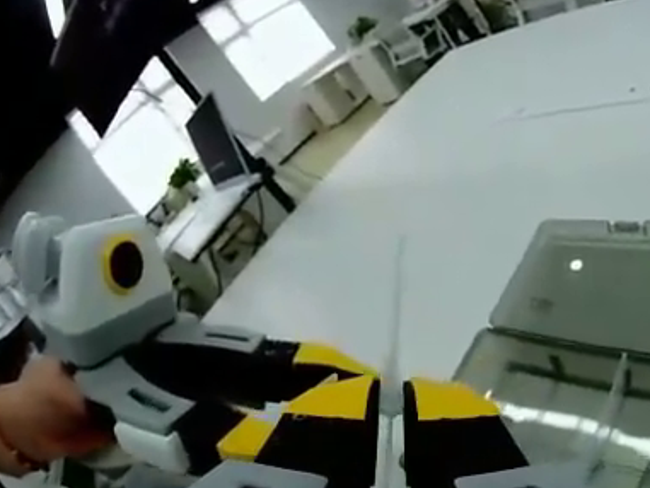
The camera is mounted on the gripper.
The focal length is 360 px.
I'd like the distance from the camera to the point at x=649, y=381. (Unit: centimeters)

About 14 centimeters from the camera.

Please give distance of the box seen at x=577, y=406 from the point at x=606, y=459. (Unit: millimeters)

Somewhere around 47 millimeters.

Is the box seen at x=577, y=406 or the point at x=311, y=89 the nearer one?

The box seen at x=577, y=406 is nearer the lens.

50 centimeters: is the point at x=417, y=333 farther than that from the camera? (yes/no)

No

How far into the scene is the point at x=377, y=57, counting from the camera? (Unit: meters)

Estimated at 3.43 meters.

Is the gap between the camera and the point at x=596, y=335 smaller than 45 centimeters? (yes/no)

Yes

